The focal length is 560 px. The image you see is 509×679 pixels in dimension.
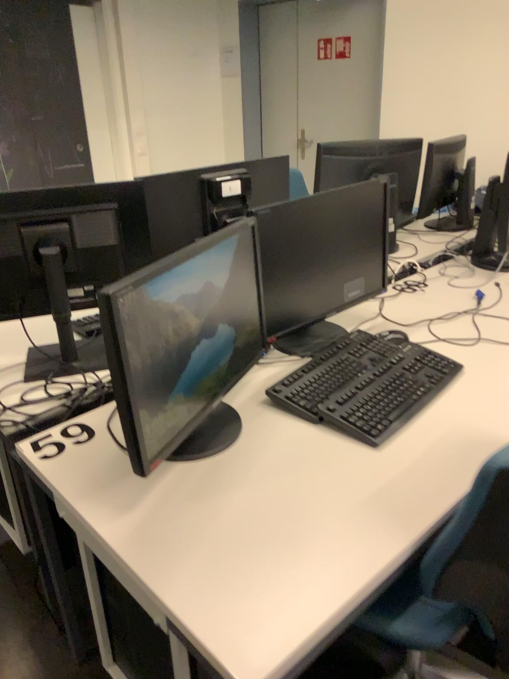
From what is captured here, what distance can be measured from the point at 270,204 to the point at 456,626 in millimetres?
1106

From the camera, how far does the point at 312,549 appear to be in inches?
37.9

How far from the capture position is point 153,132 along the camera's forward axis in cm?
442

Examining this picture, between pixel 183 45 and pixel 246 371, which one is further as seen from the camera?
pixel 183 45

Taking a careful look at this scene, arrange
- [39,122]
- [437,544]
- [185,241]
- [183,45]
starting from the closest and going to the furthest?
1. [437,544]
2. [185,241]
3. [39,122]
4. [183,45]

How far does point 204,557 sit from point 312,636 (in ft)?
0.73

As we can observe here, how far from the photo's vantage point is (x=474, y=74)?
3.18m

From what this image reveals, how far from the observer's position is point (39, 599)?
69.7 inches

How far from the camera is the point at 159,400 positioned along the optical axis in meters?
1.06

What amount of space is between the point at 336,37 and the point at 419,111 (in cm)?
97

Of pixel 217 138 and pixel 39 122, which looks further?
pixel 217 138

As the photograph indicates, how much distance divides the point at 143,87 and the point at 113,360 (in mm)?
3849

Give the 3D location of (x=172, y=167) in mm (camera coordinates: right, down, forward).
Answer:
(-675, -1374, 4691)

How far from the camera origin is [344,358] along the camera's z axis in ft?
4.99

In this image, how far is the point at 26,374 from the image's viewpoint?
157 cm

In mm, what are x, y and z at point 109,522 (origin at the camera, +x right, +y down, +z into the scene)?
(-266, 350, 1035)

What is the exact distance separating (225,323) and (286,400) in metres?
0.24

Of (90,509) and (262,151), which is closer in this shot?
(90,509)

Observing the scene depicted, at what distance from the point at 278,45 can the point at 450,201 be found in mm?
2386

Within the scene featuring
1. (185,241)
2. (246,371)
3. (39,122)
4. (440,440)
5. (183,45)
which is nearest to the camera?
(440,440)

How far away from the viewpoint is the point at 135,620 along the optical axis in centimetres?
120

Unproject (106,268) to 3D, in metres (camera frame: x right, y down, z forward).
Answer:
(-0.42, -0.18, 1.62)

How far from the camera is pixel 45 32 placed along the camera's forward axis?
12.4 ft
